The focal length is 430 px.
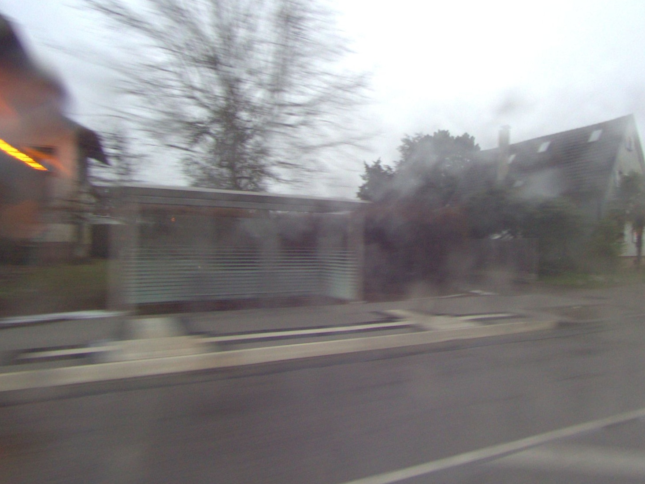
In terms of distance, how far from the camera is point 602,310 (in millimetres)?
10123

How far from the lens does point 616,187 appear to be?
75.0 feet

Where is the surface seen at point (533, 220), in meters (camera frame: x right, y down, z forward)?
(9.15, -0.91, 18.11)

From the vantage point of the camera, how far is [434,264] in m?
14.8

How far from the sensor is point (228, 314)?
9207 mm

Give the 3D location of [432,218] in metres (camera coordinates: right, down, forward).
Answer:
(3.72, -0.76, 14.31)

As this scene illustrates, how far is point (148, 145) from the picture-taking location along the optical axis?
1321cm

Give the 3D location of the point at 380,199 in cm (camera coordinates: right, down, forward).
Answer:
(186, -130, 1371)

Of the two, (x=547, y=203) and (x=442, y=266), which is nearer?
(x=442, y=266)

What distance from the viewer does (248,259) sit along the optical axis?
469 inches

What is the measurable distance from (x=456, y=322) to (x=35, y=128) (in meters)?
20.6

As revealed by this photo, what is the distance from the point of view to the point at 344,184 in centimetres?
1210

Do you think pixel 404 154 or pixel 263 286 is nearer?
pixel 263 286

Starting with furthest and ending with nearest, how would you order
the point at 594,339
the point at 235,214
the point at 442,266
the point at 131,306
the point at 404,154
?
the point at 404,154
the point at 442,266
the point at 235,214
the point at 131,306
the point at 594,339

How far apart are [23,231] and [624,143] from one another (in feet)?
100

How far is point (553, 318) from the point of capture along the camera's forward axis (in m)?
8.83

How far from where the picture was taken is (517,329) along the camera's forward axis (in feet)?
27.3

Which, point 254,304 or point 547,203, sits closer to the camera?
point 254,304

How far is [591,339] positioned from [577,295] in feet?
20.4

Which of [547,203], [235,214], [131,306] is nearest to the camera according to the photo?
[131,306]

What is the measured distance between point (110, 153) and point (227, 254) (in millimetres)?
6327

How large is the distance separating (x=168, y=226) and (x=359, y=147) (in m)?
5.57

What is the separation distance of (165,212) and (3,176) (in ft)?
10.3
